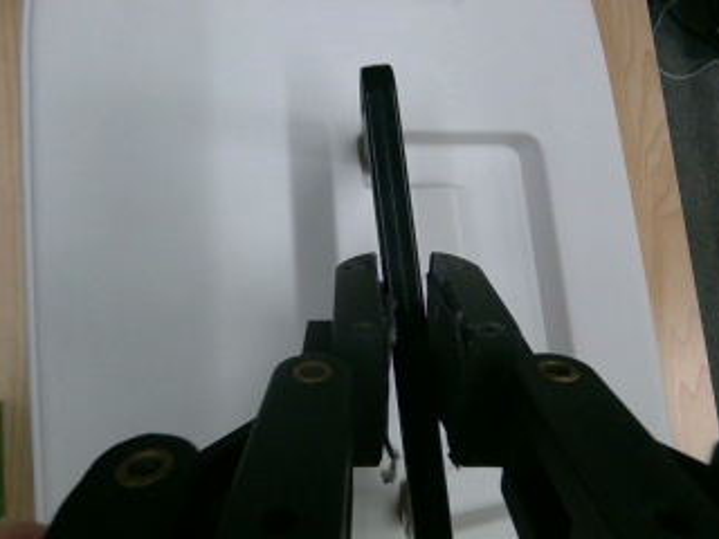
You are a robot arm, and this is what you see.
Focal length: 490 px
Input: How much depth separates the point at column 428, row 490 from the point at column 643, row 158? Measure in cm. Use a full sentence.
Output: Taking the point at column 428, row 490 as the reference, the point at column 643, row 158 is farther away by 25.8 centimeters.
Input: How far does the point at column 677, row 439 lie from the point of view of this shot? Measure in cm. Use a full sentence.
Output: From where the picture was taken, the point at column 677, row 439 is about 32.1 centimeters away.
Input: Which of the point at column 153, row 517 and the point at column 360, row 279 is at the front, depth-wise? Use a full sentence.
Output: Of the point at column 153, row 517 and the point at column 360, row 279, the lower depth value goes to the point at column 153, row 517.
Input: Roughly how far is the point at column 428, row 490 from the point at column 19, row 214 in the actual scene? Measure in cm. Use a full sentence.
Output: Measured point to point, the point at column 428, row 490 and the point at column 19, row 214 are 24.9 centimeters apart.
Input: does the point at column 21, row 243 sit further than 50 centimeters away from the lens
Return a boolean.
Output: false
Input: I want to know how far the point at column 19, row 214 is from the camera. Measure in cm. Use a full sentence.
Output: From the lens, the point at column 19, row 214 is about 24.4 centimeters away.
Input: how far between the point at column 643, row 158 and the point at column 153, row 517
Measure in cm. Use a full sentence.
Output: Measured in 3D, the distance from the point at column 643, row 158 to the point at column 153, row 517 is 38.6 centimeters.
